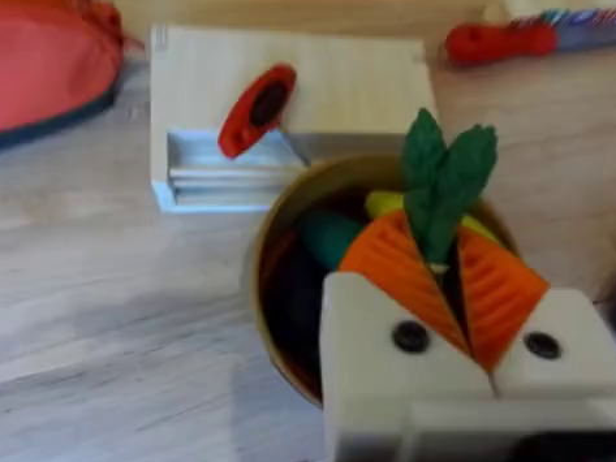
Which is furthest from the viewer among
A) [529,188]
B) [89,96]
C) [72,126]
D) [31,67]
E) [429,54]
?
[429,54]

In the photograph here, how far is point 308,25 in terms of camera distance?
0.44 meters

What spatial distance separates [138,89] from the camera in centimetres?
37.3

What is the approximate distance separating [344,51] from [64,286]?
0.25m

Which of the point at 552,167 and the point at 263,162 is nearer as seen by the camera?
the point at 263,162

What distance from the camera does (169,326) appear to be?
0.30 m

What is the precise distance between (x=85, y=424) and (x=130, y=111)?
223mm

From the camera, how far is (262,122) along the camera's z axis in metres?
0.30

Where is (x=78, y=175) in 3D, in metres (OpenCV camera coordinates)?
(-0.162, -0.040, 0.335)

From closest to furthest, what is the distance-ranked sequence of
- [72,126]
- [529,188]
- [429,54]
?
[72,126] → [529,188] → [429,54]

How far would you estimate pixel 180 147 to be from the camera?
1.019 ft

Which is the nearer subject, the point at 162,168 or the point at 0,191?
the point at 162,168

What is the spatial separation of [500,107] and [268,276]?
11.65 inches

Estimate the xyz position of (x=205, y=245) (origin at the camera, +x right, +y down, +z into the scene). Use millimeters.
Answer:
(-72, 10, 332)

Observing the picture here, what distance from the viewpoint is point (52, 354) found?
0.29 meters

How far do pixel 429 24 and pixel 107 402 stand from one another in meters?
0.43

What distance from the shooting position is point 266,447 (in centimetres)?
28.6

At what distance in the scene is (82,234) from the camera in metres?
0.32

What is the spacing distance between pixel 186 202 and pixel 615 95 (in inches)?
16.97

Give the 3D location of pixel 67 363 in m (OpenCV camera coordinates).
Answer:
(-0.146, 0.080, 0.286)

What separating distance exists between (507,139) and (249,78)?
23.8 cm

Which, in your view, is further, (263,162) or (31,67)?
(263,162)

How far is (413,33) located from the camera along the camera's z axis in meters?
0.46
